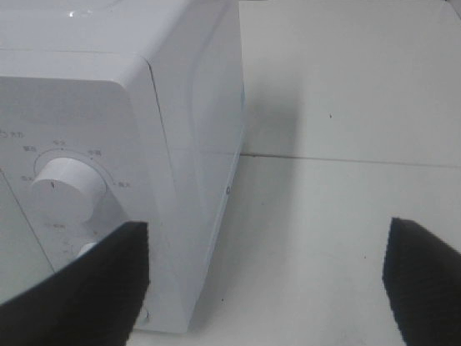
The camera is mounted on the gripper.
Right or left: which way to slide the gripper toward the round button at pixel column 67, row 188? Horizontally, the round button at pixel column 67, row 188 is offset from the gripper to the left.
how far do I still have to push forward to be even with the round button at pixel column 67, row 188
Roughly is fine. The fingertips would draw even with the round button at pixel column 67, row 188 after a forward move of 0.11 m.
